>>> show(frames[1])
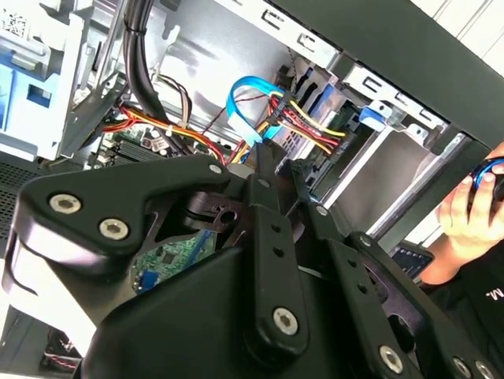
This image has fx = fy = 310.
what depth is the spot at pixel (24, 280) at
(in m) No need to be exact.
0.07
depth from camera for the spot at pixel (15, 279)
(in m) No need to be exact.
0.08
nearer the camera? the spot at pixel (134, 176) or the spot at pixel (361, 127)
spot at pixel (134, 176)
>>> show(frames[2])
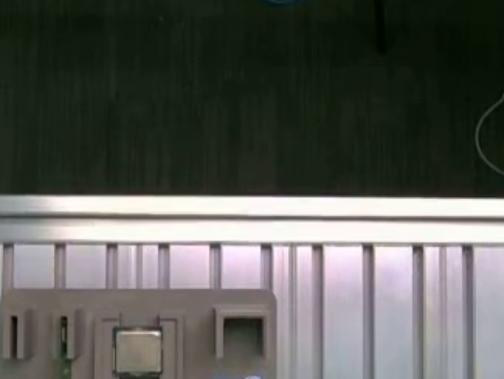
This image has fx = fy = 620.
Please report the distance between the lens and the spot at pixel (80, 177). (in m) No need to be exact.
1.26
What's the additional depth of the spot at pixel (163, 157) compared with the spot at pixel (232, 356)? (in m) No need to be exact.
0.83
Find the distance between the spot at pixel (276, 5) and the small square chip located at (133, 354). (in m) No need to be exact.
1.06
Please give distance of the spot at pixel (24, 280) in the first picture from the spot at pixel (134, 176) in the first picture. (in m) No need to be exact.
0.04
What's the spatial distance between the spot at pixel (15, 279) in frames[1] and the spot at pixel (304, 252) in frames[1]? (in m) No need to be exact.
0.09
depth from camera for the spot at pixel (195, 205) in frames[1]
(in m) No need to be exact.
0.11
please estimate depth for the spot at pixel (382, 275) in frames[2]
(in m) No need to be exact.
0.48
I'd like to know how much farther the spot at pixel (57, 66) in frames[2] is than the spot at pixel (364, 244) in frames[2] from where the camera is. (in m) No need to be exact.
0.81
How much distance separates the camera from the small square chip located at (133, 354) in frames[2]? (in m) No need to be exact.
0.43
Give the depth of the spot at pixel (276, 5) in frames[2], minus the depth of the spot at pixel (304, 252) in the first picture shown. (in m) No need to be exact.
1.24
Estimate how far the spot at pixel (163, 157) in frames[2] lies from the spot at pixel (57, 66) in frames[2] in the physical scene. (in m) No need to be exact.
0.29
